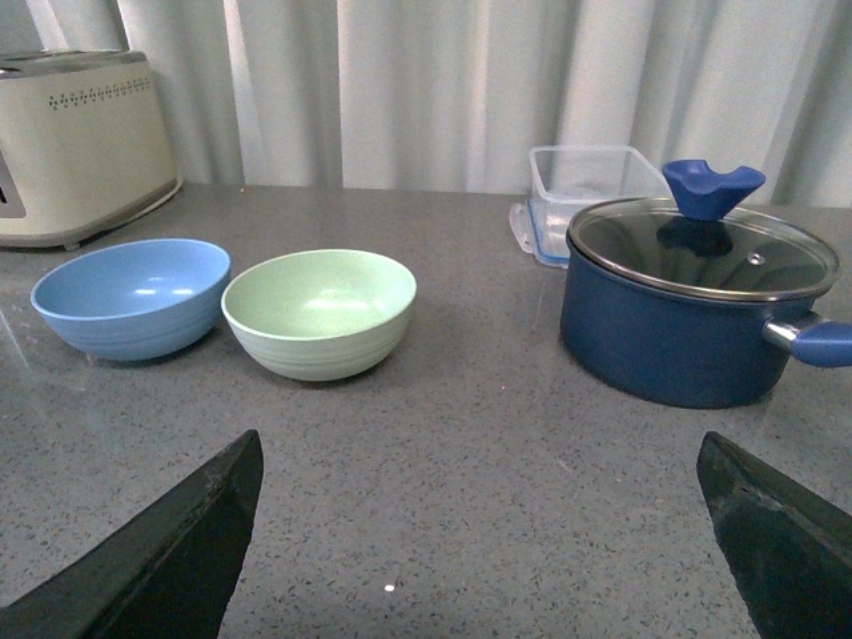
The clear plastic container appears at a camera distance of 28 inches.
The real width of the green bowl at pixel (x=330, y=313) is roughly 5 inches.
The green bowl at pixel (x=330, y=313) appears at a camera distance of 17 inches.
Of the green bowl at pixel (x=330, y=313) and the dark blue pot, the green bowl is less tall.
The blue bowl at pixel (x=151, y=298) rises 2 inches from the table.
